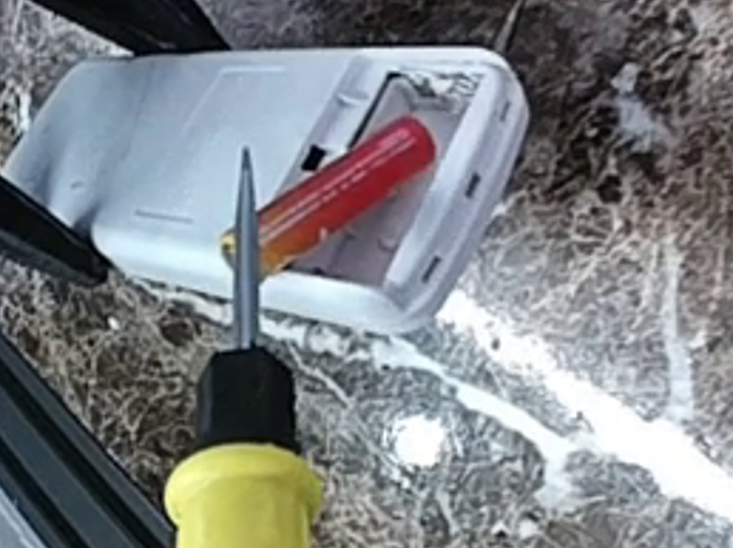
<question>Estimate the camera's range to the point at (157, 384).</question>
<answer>The camera sees the point at (157, 384) at a depth of 29.3 cm.</answer>
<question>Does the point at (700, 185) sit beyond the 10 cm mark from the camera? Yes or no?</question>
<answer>yes</answer>
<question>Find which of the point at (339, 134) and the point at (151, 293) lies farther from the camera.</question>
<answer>As for the point at (339, 134) and the point at (151, 293), the farther away is the point at (151, 293).</answer>
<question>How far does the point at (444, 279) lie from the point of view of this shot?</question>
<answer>In camera coordinates, the point at (444, 279) has a depth of 15.7 cm.</answer>
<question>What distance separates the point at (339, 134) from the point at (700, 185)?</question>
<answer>The straight-line distance between the point at (339, 134) and the point at (700, 185) is 7.1 cm.</answer>
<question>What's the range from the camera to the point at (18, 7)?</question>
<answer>The estimated depth of the point at (18, 7) from the camera is 33.8 cm.</answer>
